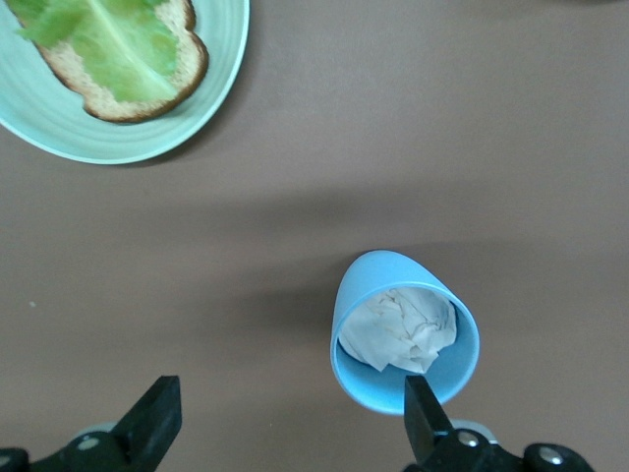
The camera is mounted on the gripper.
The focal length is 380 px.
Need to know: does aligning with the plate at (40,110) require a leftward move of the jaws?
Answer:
Yep
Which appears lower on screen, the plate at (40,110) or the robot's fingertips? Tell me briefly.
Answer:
In the 2D image, the robot's fingertips appear lower than the plate at (40,110).
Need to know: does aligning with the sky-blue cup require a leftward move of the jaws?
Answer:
Nope
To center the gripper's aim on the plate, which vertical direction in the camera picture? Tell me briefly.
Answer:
In the picture, up.
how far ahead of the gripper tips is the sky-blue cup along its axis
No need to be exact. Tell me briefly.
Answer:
3 inches or so.
